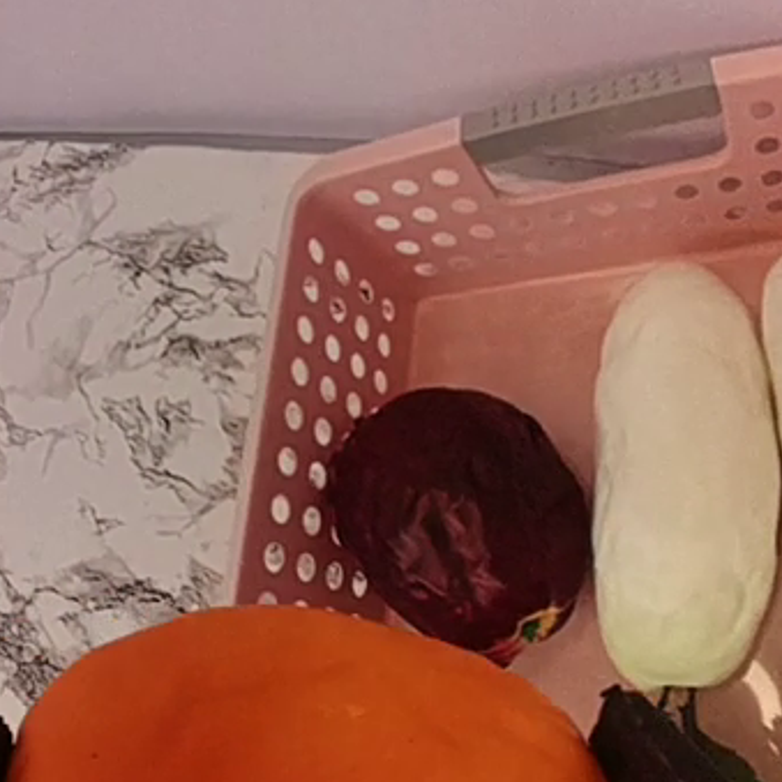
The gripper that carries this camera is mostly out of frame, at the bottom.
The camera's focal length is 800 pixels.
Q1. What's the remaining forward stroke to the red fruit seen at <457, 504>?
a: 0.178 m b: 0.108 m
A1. b

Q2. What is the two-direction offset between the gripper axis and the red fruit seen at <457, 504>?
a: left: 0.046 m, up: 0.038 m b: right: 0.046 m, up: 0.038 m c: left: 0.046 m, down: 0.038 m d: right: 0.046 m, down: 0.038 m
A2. d

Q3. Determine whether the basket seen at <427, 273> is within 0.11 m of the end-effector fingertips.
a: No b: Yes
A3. a

